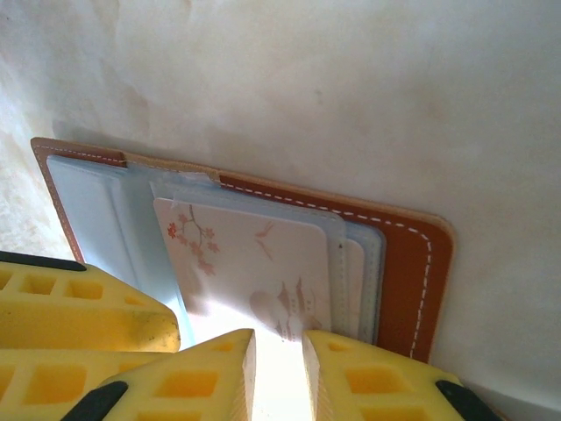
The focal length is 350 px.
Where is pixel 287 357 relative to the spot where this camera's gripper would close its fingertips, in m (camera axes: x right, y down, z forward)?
(0.001, 0.006, 0.005)

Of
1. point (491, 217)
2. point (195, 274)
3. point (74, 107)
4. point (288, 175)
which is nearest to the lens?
point (491, 217)

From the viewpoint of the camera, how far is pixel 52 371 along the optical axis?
0.239 ft

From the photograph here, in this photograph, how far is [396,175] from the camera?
0.07m

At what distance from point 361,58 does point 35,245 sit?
25.9 cm

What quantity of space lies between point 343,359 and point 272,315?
27 millimetres

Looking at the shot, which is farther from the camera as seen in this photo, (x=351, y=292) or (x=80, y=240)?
(x=80, y=240)

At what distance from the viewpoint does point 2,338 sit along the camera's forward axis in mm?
89

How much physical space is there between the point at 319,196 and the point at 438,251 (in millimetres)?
27

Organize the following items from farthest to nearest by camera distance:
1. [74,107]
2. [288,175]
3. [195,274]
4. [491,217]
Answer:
[74,107] > [195,274] > [288,175] > [491,217]

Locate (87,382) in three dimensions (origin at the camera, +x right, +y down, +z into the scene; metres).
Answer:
(-0.041, 0.035, 0.072)

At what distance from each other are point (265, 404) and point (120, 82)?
0.11 metres

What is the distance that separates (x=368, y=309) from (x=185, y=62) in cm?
7.4

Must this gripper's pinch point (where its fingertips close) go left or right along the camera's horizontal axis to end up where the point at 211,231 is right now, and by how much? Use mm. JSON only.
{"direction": "left", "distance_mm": 19}

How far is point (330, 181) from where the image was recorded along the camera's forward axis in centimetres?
7.6

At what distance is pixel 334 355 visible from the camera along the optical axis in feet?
0.24

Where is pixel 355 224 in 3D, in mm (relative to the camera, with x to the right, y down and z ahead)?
(16, 2, 73)

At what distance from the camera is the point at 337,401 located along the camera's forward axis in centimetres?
5.8

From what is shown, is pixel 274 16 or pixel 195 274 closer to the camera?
pixel 274 16

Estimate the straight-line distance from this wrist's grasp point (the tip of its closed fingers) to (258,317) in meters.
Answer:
0.01

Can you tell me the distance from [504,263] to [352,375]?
1.42 inches

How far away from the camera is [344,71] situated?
64 millimetres

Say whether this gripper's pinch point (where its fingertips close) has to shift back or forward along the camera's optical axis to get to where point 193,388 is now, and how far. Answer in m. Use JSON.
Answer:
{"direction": "back", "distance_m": 0.022}

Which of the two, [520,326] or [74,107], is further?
[74,107]

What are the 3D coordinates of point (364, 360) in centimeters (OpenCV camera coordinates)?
(1.7, 3.0, 7.1)

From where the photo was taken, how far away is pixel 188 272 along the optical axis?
0.10 m

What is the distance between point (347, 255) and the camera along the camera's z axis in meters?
0.07
